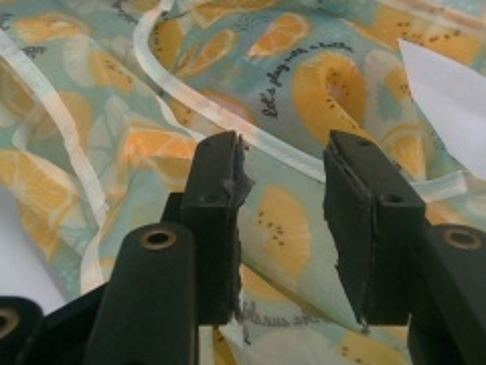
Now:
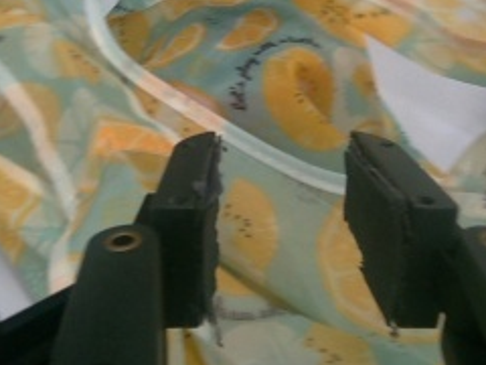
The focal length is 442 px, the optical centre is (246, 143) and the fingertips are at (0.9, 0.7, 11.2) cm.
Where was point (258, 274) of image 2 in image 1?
[291, 282]
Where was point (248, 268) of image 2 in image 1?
[281, 276]
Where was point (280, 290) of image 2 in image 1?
[313, 299]
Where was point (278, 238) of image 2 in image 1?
[311, 245]
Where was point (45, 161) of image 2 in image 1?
[76, 166]
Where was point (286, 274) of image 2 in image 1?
[319, 283]
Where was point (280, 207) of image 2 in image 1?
[313, 215]
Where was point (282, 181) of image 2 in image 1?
[315, 188]
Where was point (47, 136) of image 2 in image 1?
[79, 143]
